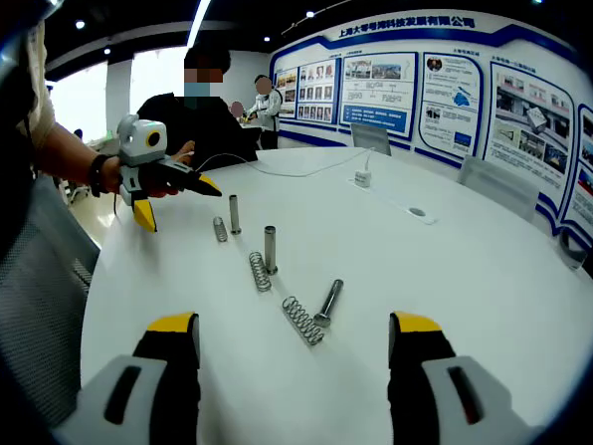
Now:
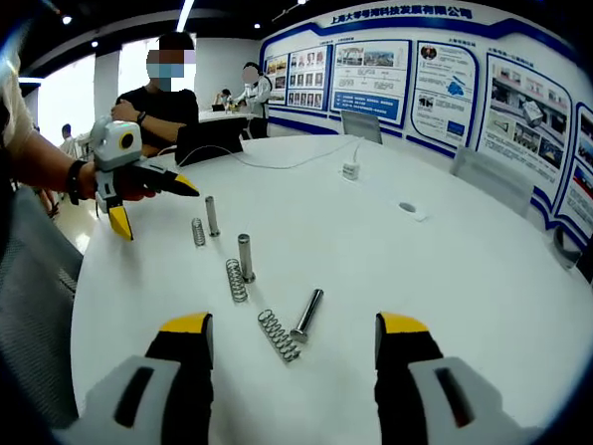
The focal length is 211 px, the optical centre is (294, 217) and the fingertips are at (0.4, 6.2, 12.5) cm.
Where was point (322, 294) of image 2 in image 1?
[342, 284]
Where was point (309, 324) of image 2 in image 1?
[332, 310]
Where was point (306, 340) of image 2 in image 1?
[329, 326]
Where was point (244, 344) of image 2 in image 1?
[267, 330]
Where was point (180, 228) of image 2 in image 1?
[202, 225]
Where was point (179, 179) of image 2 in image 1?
[203, 179]
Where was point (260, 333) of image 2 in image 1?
[284, 320]
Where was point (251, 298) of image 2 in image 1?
[274, 287]
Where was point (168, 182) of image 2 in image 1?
[192, 181]
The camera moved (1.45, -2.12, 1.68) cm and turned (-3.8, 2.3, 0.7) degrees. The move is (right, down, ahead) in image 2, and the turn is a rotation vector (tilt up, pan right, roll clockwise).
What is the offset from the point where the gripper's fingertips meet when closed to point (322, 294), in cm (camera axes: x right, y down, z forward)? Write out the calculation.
Match in image 1: (342, 284)
Lens distortion: small
Without the rotation = (342, 284) rotated by (3.8, -2.3, -0.7) degrees = (333, 268)
Disparity in y = 268 - 294 = -26 px
Pixels from centre = 268 - 217 = 51 px
Depth = (focal length * move down - pixels from centre * move ahead) / disparity = (211 * (-2.12) - 51 * 1.68) / (-26) = (-447.32 - 85.68) / (-26) = -533 / (-26) = 20.5 cm
Right of the camera ≈ 2.9 cm
Down from the camera ≈ 7.9 cm
From the fingertips = (right, down, depth) - fingertips = (2.9, 7.9, 20.5) - (0.4, 6.2, 12.5) = (2.5, 1.7, 8.0) cm
If I closed now, would that point be between the fingertips? no
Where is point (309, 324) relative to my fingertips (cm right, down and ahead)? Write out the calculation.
Match in image 1: (332, 310)
Lens distortion: too large to triangulate
Estimated depth ≈ 17.5 cm
Right of the camera ≈ 1.4 cm
Down from the camera ≈ 9.8 cm
From the fingertips = (right, down, depth) - fingertips = (1.4, 9.8, 17.5) - (0.4, 6.2, 12.5) = (1.0, 3.6, 5.0) cm
If I closed now, would that point be between the fingertips? no
